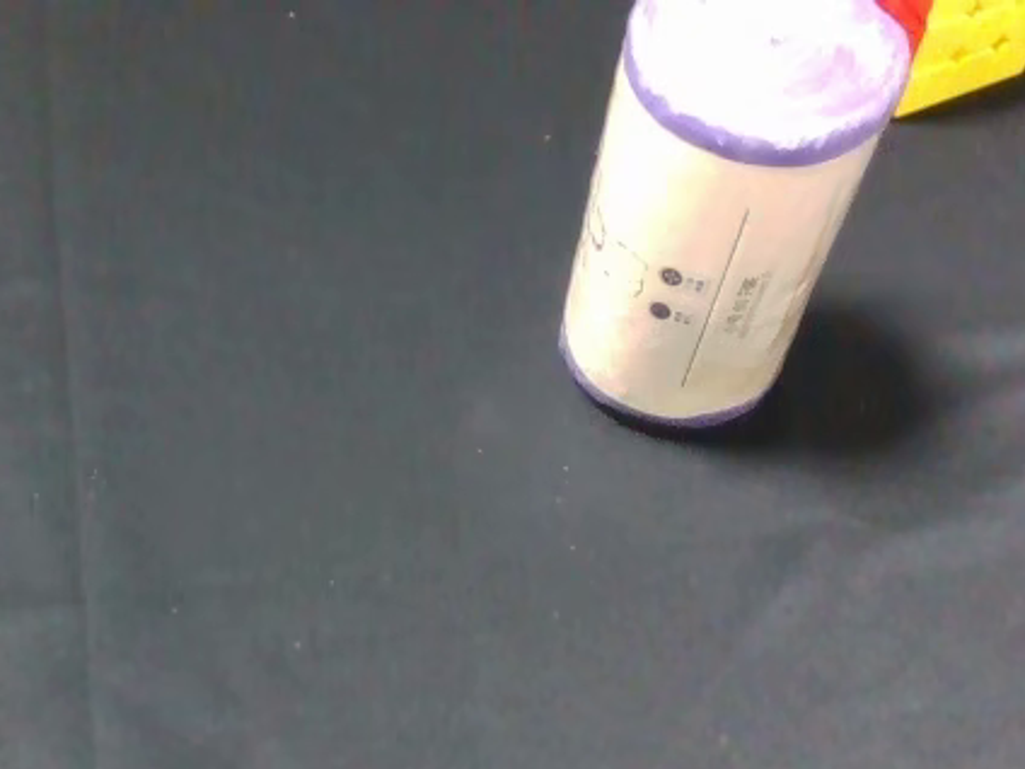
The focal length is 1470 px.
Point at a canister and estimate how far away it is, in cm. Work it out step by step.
Position in the image: (724, 204)
Edges: (595, 165), (842, 223)
Apparent span = sqrt((842 - 595)^2 + (223 - 165)^2) = 254 px
Physical span ≈ 6.2 cm
Depth = focal length * physical span / apparent span = 1470 * 6.2 / 254 = 35.9 cm
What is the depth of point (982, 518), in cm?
41.7
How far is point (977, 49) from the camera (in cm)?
48.7
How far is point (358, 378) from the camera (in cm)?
44.0
